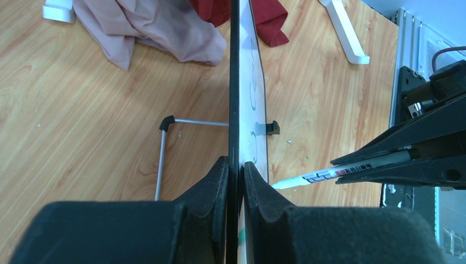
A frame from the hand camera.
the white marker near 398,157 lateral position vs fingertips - right 4.9 inches
